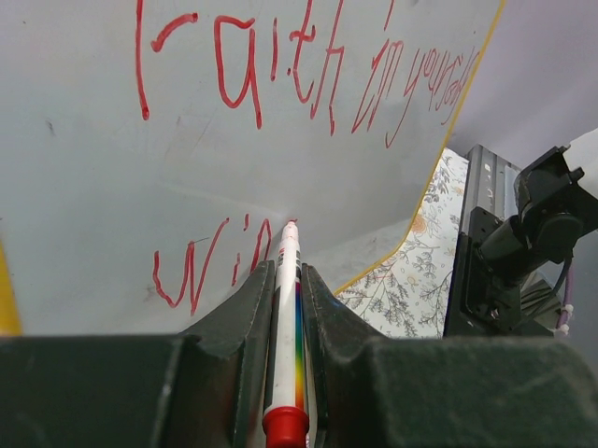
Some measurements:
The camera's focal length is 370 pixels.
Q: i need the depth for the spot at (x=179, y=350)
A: Depth: 34 millimeters.
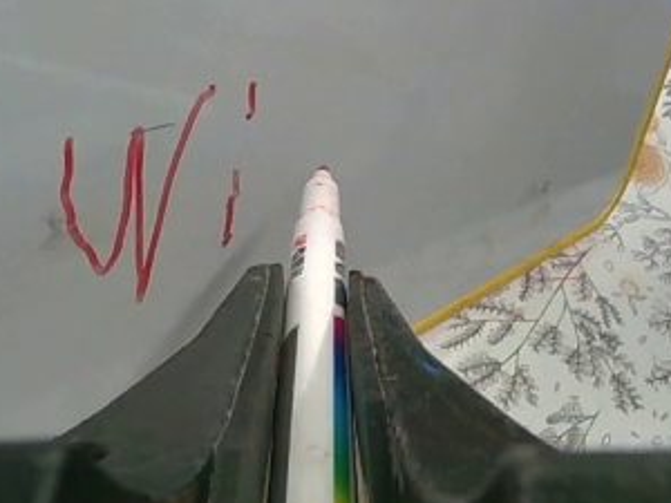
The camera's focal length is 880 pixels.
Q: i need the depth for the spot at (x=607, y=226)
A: Depth: 432 millimeters.
